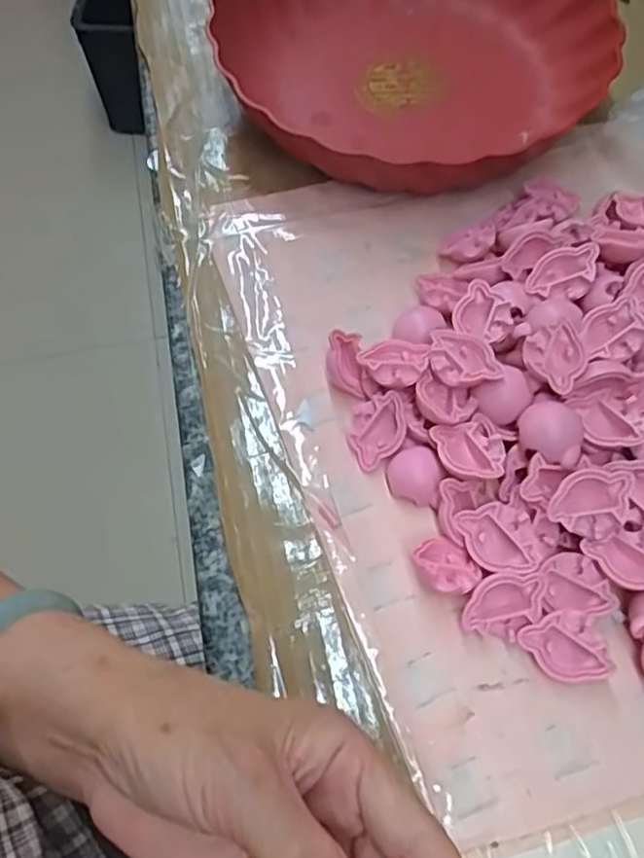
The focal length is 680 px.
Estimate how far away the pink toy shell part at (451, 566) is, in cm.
29.8
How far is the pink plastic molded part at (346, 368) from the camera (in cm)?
34.3
